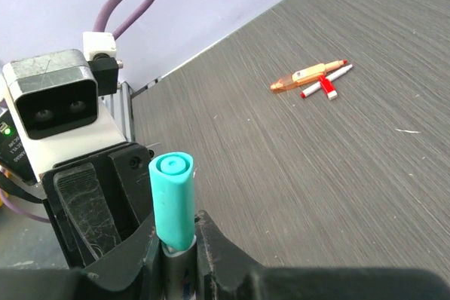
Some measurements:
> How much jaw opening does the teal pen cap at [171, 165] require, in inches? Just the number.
0.5
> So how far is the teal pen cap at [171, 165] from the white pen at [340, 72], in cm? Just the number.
46.9
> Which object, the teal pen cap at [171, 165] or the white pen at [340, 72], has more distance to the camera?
white pen
